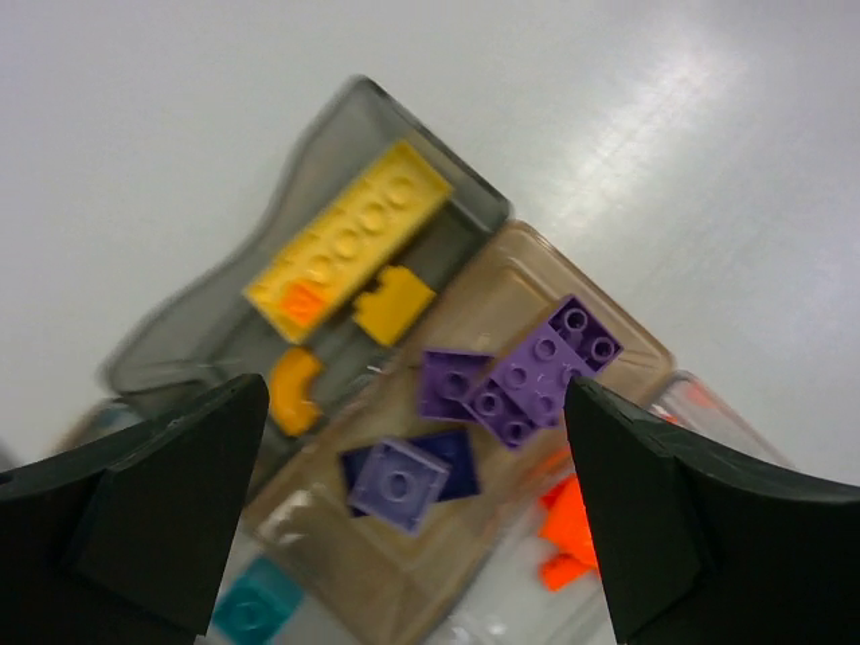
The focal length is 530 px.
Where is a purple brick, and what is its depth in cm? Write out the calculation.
Pixel: (401, 480)
Edge pixels: (381, 519), (416, 449)
Size in the image = sqrt((416 - 381)^2 + (519 - 449)^2) = 78 px
Real size: about 3.4 cm
Distance = focal length * real size / size in the image = 530 * 3.4 / 78 = 23.1 cm
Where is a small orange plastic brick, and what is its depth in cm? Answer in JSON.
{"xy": [559, 570], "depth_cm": 24.6}
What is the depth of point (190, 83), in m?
0.269
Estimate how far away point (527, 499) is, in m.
0.216
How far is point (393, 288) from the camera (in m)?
0.227
